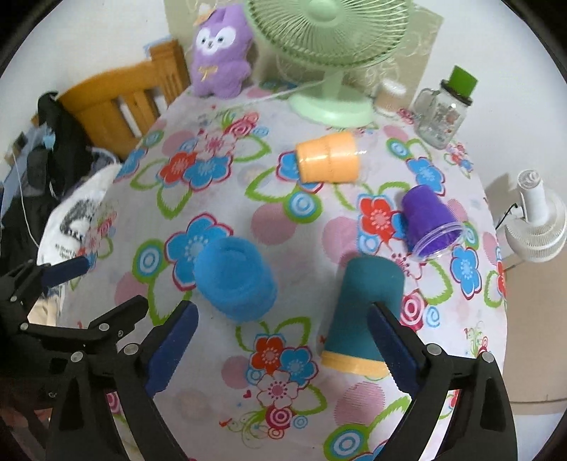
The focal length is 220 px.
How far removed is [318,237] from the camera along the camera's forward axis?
252mm

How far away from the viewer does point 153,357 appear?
65 mm

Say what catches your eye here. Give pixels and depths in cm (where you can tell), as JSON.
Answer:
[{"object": "white fan", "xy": [535, 220]}, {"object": "orange cup", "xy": [328, 158], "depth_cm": 23.8}, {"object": "purple cup", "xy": [429, 222], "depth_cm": 20.2}]

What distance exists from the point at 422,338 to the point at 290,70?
568mm

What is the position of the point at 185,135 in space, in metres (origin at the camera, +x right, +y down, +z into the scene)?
(-0.172, -0.190, 0.330)

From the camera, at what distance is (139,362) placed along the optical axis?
0.061 m

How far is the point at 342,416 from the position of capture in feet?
0.555

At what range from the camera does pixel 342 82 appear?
39.4cm

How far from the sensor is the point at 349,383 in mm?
186

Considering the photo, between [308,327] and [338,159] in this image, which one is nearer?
[308,327]

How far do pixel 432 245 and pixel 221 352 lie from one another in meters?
0.288

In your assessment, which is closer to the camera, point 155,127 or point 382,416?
point 382,416

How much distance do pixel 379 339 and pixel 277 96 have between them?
0.460 m

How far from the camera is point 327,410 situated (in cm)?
17.3

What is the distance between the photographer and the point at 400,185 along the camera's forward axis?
29.2 cm

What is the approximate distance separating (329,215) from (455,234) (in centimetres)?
17.4

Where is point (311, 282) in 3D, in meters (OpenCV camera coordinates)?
(0.032, 0.043, 0.231)

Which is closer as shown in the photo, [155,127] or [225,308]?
[225,308]
